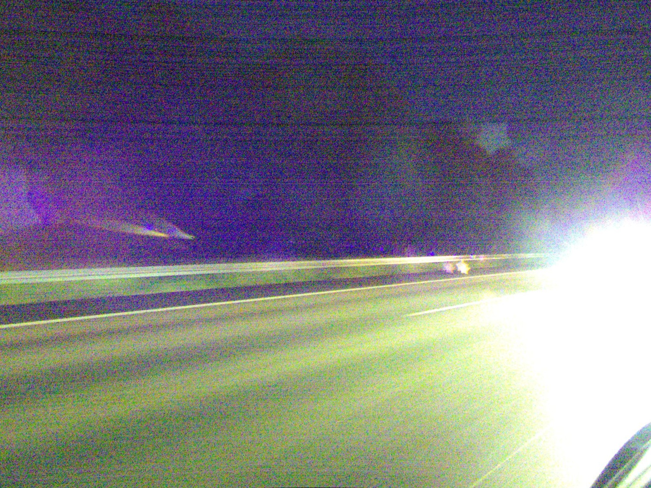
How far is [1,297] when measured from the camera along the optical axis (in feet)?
31.3

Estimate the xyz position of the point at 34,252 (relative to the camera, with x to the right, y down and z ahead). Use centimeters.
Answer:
(-1065, 31, 1453)

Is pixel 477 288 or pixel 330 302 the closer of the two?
pixel 330 302

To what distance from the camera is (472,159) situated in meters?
32.7

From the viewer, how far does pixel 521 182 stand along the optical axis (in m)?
39.1

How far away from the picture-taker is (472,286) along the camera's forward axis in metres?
13.9

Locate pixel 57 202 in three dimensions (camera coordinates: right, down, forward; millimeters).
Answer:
(-10473, -1568, 15510)

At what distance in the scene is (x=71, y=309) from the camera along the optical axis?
8700 millimetres

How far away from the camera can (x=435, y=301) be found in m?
10.1

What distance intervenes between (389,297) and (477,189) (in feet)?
75.0

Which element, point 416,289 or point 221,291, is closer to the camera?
point 221,291

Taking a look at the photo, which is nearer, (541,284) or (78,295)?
(78,295)

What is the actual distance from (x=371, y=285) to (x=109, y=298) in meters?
8.13

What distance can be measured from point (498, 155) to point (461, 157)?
1079 cm

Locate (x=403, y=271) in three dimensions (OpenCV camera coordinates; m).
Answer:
(3.82, 1.27, 19.98)

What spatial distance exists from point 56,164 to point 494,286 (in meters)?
17.1

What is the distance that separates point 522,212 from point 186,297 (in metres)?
39.1

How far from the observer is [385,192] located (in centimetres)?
3036

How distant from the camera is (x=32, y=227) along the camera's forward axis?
49.1 ft

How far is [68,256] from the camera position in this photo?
15.2 meters

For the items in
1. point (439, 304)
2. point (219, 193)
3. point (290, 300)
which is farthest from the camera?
point (219, 193)

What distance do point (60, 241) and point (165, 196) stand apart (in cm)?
1246

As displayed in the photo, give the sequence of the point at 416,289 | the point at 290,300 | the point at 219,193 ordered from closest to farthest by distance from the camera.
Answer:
the point at 290,300 → the point at 416,289 → the point at 219,193
